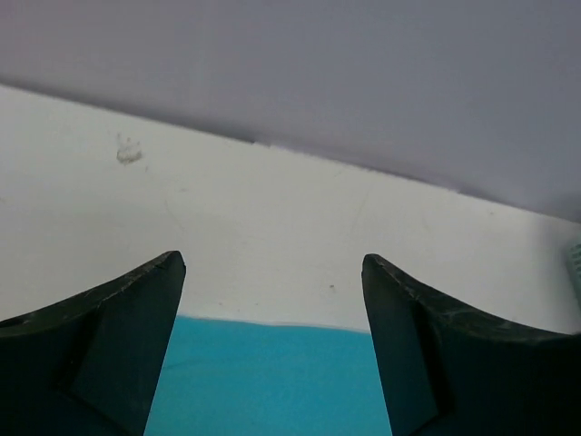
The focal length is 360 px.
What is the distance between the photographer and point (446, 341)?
0.072 m

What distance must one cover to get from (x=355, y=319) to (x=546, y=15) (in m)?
0.322

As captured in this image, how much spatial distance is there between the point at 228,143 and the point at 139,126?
0.333ft

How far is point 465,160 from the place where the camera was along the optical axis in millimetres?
469

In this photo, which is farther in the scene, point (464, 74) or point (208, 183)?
point (208, 183)

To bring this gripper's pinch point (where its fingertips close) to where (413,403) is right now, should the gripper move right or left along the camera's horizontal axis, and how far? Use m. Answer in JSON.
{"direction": "right", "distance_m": 0.039}

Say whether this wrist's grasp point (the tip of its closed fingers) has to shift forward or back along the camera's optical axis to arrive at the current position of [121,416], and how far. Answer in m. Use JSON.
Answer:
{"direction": "back", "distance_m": 0.053}

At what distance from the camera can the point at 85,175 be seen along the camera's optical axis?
0.359 metres

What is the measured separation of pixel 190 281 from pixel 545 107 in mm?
413

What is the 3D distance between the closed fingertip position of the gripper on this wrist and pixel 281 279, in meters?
0.239

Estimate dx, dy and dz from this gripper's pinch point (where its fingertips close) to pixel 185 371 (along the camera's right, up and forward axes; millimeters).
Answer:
(-82, -117, 165)

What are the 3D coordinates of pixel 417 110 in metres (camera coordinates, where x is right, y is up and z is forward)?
(0.146, 0.121, 0.388)

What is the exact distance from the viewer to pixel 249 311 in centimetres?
35.9

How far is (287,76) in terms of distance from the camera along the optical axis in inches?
13.86

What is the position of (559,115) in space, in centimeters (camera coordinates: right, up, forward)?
(30.3, 11.6, 38.6)

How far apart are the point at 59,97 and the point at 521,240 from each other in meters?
0.646

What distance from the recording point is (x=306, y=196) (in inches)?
17.23

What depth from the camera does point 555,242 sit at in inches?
21.90

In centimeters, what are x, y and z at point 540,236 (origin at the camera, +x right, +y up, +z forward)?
(40.2, -2.4, 55.1)

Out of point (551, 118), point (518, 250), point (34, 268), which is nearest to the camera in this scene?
point (34, 268)

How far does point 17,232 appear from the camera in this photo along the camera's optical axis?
0.318m

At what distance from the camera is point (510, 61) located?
0.324 metres

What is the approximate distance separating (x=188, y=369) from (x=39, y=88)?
33.2 centimetres

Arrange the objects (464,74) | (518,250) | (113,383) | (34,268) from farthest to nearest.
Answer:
(518,250)
(464,74)
(34,268)
(113,383)

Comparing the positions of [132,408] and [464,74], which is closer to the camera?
[132,408]

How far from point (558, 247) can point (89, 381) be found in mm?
673
